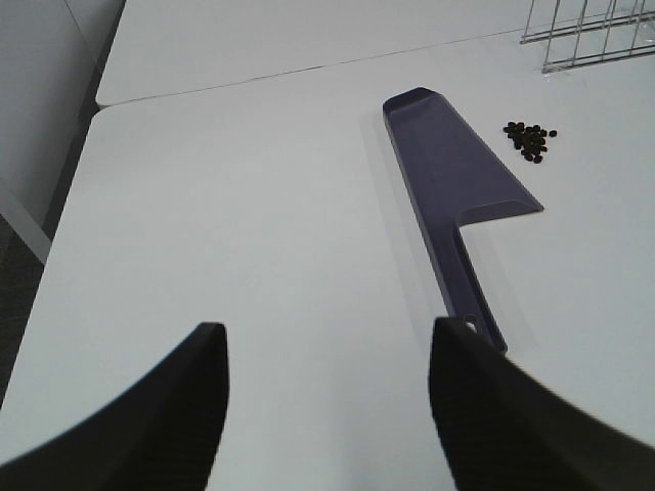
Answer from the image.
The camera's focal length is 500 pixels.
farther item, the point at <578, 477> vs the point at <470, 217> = The point at <470, 217>
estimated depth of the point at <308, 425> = 37.0 centimeters
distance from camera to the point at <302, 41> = 74.7 centimeters
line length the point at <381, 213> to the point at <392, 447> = 22.3 centimeters
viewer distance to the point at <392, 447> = 35.3 centimeters
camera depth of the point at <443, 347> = 10.9 centimeters
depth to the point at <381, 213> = 50.1 centimeters
